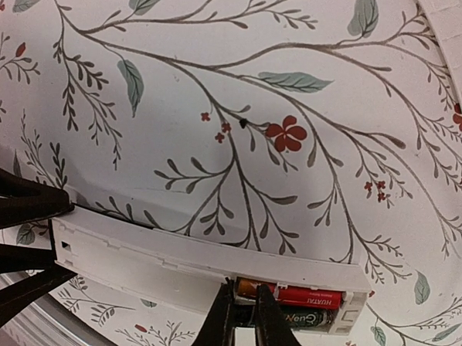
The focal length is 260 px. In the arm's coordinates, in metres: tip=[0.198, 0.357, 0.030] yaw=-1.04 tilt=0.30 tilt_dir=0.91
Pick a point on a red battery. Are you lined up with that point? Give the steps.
Red battery: pixel (295, 296)
Going straight down, the gripper lands at: (244, 293)
Gap right in the picture ≈ 0.019 m
Gap up in the picture ≈ -0.001 m
Picture right, in the arm's axes = (cos(yaw), sin(yaw)) = (cos(-1.04), sin(-1.04)) = (0.506, -0.862)
Picture up, in the arm's axes = (-sin(yaw), cos(yaw)) = (0.862, 0.506)
Move = gap right × picture right + gap up × picture up = 0.019 × (0.506, -0.862) + (-0.001) × (0.862, 0.506) = (0.009, -0.017) m
Target = tip + move = (0.198, 0.357) + (0.009, -0.017) = (0.207, 0.340) m
Length of the move = √(0.009² + (-0.017)²) = 0.019 m
Lined up (within 0.02 m)? 0.019 < 0.02, so yes
